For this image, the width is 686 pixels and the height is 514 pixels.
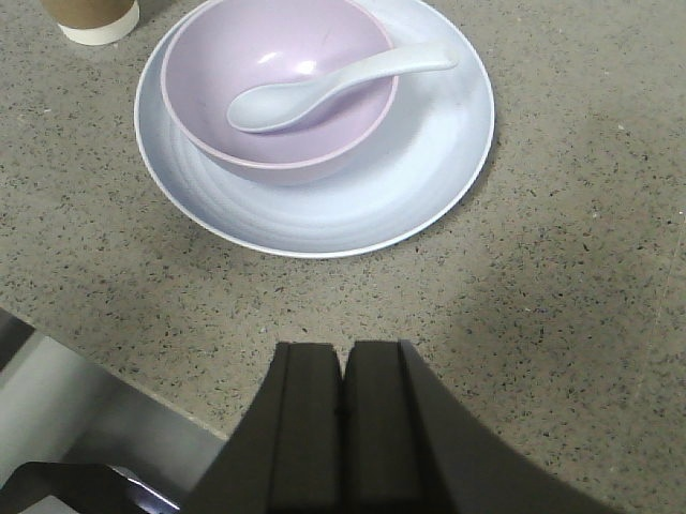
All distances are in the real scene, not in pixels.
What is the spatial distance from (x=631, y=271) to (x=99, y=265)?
318 mm

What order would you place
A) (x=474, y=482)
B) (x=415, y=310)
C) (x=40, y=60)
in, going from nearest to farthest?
(x=474, y=482), (x=415, y=310), (x=40, y=60)

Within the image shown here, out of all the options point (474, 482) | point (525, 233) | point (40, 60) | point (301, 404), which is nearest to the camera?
point (474, 482)

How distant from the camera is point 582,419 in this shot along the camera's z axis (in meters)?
0.282

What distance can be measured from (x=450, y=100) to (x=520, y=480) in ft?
1.058

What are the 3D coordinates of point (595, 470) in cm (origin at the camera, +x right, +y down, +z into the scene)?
(12.9, 11.8, 27.1)

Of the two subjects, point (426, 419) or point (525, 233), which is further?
point (525, 233)

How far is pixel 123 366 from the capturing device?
0.292 m

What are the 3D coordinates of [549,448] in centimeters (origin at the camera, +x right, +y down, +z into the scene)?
(10.8, 10.8, 27.6)

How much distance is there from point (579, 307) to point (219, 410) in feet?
0.693

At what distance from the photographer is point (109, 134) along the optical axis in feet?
1.178

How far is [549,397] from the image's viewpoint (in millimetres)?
287

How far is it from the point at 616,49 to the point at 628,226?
15.3cm

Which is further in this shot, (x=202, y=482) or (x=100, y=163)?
(x=100, y=163)

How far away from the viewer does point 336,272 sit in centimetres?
31.7

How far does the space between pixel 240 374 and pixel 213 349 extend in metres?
0.021

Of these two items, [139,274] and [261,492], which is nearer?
[261,492]

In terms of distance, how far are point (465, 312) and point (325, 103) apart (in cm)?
15.2

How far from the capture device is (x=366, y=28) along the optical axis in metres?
0.331

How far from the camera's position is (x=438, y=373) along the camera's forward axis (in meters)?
0.291

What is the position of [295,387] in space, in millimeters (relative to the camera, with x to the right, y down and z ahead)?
(-8, 26, 93)

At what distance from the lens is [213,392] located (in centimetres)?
28.6

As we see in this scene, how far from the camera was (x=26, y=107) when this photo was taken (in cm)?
36.6
